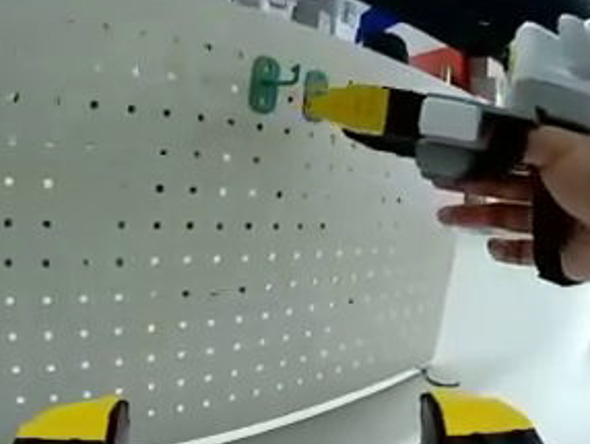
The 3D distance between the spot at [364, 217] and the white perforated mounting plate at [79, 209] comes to 264 mm.
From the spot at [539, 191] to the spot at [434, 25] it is 4293 mm.
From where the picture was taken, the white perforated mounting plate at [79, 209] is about 257 mm away.
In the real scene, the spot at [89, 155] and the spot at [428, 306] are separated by 436 mm, point to point.
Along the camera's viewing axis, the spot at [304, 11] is 2843 mm out.
